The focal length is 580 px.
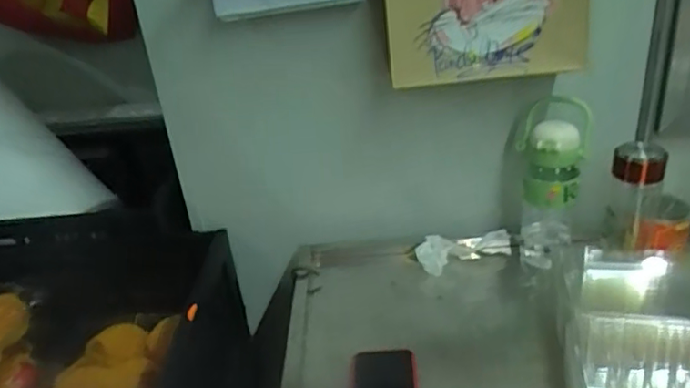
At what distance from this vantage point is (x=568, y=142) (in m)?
0.780

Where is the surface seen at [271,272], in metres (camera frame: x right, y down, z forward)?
(-0.164, 0.177, 1.294)

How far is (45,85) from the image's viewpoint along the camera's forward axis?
1.218 metres

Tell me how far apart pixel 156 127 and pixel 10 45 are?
1.077 ft

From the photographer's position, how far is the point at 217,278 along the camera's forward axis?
914 millimetres

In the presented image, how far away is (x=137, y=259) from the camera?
92.3cm

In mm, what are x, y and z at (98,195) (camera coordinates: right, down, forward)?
(-448, 2, 1049)

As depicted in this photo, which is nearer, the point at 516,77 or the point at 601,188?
the point at 516,77

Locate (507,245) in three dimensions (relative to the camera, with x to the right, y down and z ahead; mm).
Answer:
(264, 84, 938)

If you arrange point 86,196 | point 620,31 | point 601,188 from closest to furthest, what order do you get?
point 620,31
point 601,188
point 86,196

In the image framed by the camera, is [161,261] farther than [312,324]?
Yes

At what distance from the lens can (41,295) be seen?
0.930 m

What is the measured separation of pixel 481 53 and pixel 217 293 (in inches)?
21.29

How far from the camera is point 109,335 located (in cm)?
92.9

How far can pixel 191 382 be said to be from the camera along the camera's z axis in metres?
0.890

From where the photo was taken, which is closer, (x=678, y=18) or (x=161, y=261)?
(x=678, y=18)

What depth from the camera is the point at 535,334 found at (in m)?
0.839

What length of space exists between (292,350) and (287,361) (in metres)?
0.024

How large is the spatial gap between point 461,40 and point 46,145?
81.4 centimetres

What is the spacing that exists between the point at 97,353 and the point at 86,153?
53.0 cm

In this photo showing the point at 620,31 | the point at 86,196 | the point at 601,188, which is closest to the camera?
the point at 620,31

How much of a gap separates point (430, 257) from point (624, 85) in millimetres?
373

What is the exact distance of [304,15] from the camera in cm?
82.0
